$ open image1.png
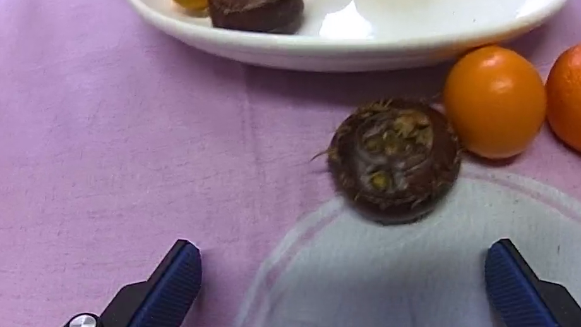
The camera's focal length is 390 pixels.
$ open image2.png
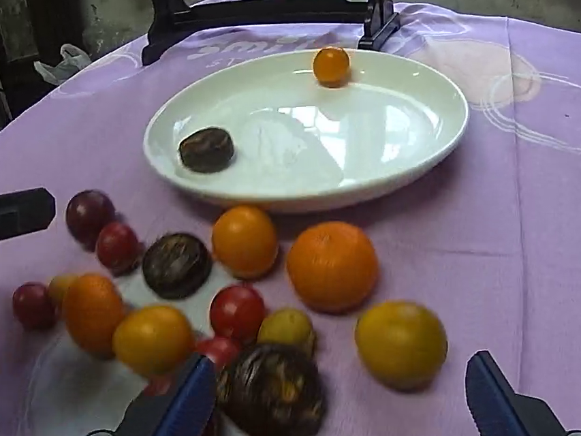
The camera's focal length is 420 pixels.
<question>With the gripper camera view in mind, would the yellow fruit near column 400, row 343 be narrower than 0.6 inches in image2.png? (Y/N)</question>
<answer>N</answer>
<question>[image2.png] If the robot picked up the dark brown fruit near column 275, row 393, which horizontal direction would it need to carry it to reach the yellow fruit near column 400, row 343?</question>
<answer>right</answer>
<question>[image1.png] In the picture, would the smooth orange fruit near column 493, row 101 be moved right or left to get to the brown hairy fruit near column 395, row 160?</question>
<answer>left</answer>
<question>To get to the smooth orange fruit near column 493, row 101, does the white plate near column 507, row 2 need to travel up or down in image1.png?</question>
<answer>down</answer>
